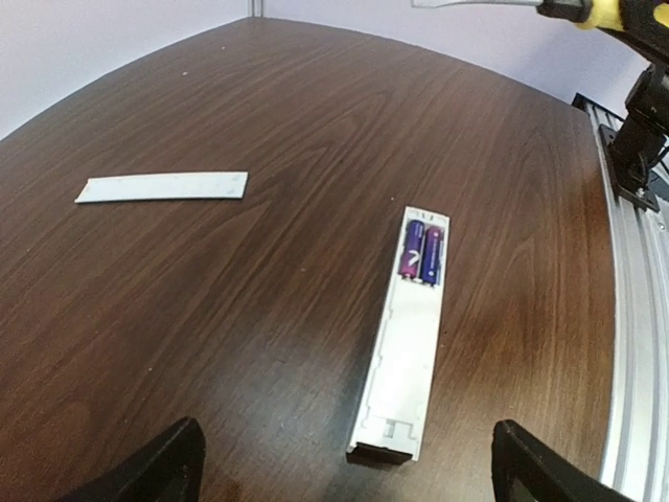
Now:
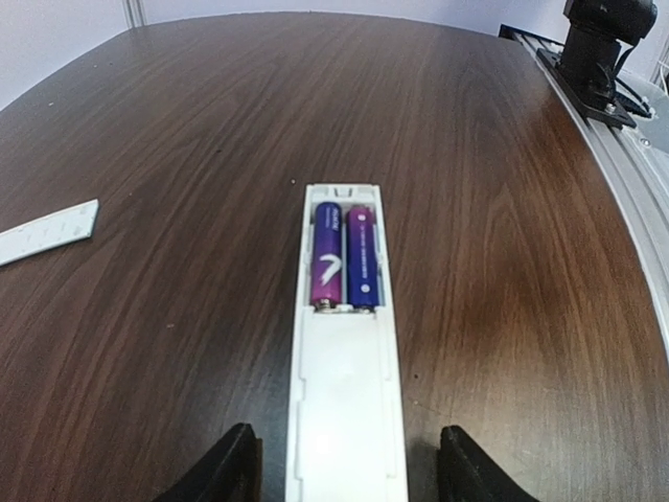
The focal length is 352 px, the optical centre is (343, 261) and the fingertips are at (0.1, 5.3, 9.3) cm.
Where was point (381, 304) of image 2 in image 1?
[437, 284]
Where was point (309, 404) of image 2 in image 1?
[392, 322]
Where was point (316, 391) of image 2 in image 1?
[396, 317]
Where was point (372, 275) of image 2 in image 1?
[435, 268]
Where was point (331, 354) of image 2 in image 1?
[407, 301]
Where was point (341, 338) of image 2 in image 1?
[413, 296]
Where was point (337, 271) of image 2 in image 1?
[416, 260]
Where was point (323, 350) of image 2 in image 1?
[403, 299]
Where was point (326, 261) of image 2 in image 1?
[412, 254]
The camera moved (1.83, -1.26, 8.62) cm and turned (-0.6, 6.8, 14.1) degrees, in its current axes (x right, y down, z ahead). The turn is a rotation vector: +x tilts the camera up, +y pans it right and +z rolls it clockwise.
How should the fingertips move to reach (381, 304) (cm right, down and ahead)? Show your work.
Same point in image 1: (437, 284)
Lens distortion: small
Corrected for the turn = (437, 284) rotated by (0.6, -6.8, -14.1) degrees = (396, 262)
Shift in y = 262 - 304 = -42 px
Pixels from centre = 262 - 261 = 1 px
Depth = (focal length * move down - pixels from centre * move ahead) / shift = (352 * (-1.26) - 1 * 8.62) / (-42) = (-443.52 - 8.62) / (-42) = -452.14 / (-42) = 10.8 cm
Right of the camera = (x - centre x) * depth / focal length = (381 - 343) * 10.8 / 352 = 1.2 cm
Down from the camera = (y - centre y) * depth / focal length = (304 - 261) * 10.8 / 352 = 1.3 cm
From the fingertips = (right, down, depth) - fingertips = (1.2, 1.3, 10.8) - (0.1, 5.3, 9.3) = (1.1, -4.0, 1.5) cm
Would the fingertips close on that exact spot? no
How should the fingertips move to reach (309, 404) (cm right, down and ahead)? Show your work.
Same point in image 1: (392, 322)
Lens distortion: small
Corrected for the turn = (392, 322) rotated by (0.6, -6.8, -14.1) degrees = (363, 309)
Shift in y = 309 - 404 = -95 px
Pixels from centre = 309 - 261 = 48 px
Depth = (focal length * move down - pixels from centre * move ahead) / shift = (352 * (-1.26) - 48 * 8.62) / (-95) = (-443.52 - 413.76) / (-95) = -857.28 / (-95) = 9.0 cm
Right of the camera: about -0.9 cm
Down from the camera: about 3.9 cm
From the fingertips = (right, down, depth) - fingertips = (-0.9, 3.9, 9.0) - (0.1, 5.3, 9.3) = (-1.0, -1.4, -0.3) cm
Would the fingertips close on that exact spot? maybe
